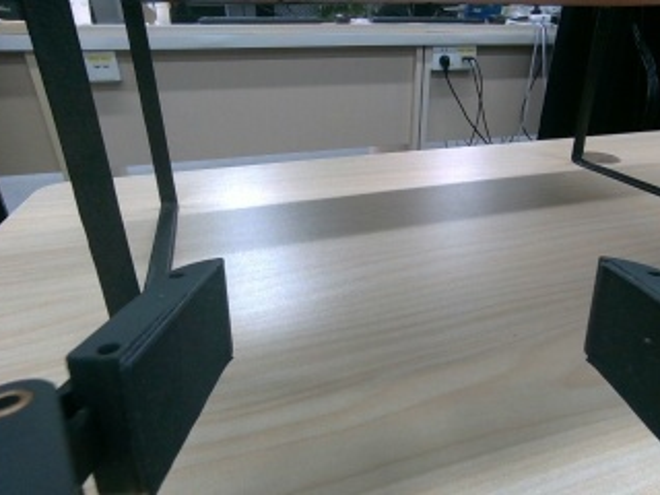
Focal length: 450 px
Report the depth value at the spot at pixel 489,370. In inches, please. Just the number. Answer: 6.7
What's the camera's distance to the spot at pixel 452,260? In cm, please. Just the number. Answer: 24.9
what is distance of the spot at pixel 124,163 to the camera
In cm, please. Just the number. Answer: 131.0
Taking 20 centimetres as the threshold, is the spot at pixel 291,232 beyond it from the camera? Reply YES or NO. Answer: YES.
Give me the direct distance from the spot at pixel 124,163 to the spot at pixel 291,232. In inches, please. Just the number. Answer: 46.3
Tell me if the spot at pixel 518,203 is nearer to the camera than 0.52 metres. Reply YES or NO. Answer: YES.
